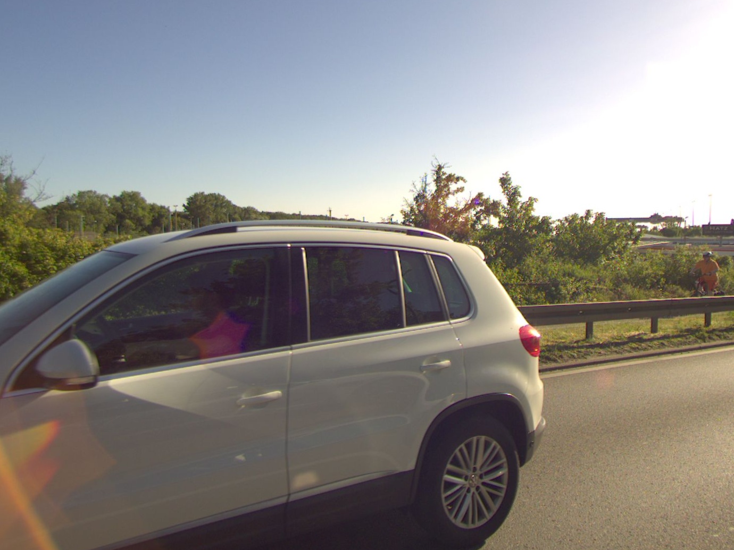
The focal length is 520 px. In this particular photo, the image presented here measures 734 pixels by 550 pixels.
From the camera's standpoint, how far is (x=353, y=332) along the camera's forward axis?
2692 millimetres

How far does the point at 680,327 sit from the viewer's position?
33.4 feet

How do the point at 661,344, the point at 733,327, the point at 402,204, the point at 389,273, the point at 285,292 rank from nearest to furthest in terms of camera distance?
the point at 285,292 < the point at 389,273 < the point at 661,344 < the point at 733,327 < the point at 402,204

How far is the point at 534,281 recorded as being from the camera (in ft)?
10.7

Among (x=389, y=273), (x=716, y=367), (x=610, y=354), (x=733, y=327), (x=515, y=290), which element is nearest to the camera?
(x=389, y=273)

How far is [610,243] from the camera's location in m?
18.7

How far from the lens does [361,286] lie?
290cm

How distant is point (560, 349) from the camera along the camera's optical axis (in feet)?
10.4

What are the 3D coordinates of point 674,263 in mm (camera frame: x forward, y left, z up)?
(19211, -11230, 419)

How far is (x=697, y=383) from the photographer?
6.57 m

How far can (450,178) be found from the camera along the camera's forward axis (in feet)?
54.1

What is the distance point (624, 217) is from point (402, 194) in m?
8.16

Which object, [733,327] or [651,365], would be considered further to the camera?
[733,327]

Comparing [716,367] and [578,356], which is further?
[716,367]

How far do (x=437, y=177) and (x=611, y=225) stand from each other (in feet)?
21.9

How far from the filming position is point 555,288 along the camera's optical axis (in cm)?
338

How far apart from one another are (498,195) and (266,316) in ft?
47.1

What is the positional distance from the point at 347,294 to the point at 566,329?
4.63 feet

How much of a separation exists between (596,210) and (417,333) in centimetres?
1828

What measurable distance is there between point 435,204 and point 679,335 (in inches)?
290

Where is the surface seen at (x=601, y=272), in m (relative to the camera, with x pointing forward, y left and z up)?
(16.99, -7.59, 0.07)

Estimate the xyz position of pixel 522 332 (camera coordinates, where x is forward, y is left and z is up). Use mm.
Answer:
(3047, -901, -322)

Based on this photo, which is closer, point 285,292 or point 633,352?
point 285,292
